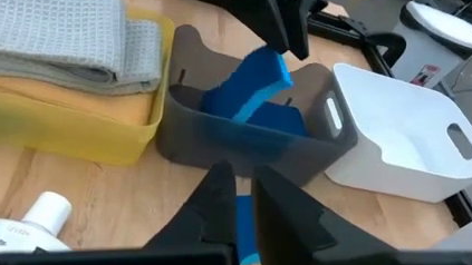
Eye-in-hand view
Operator: If depth is the z coordinate along the optical axis, pointing away from the lens, is the depth of the blue sponge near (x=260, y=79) higher than that of the white bottle near (x=5, y=235)?
[1] yes
[2] no
Robot: 1
Operator: Camera's view: is leftward or rightward the way to push the white cap near (x=47, y=214) so it ends up touching the blue sponge?
[1] leftward
[2] rightward
Robot: 2
Operator: Laying a cloth over one half of the frame, left or right, which half leaves the white bottle near (x=5, y=235) uncovered?
[1] left
[2] right
Robot: 2
Operator: Would light from a torch held at the blue sponge have to travel left or right across the picture to reach the white cap near (x=47, y=214)?
[1] right
[2] left
Robot: 2
Operator: Would a stick that only spans the distance from the camera to the blue sponge be long enough to touch the white bottle near (x=5, y=235) from the camera?
[1] yes
[2] no
Robot: 1
